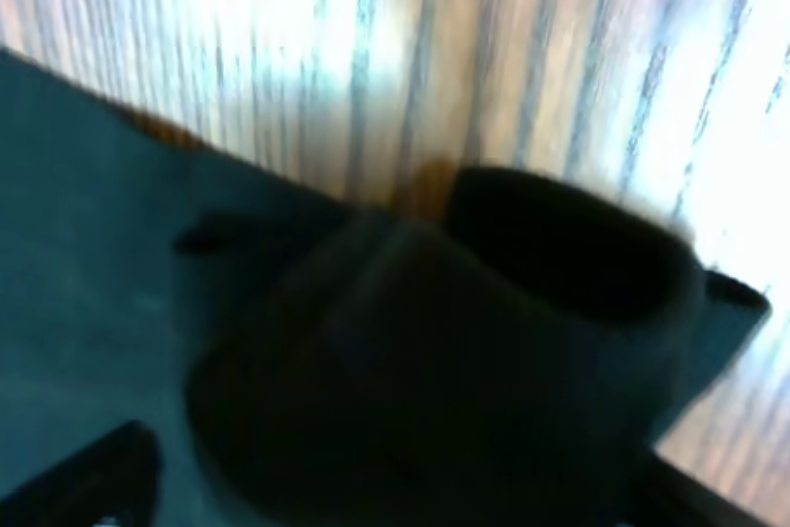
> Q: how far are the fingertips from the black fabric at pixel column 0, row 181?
approx. 3.8 inches
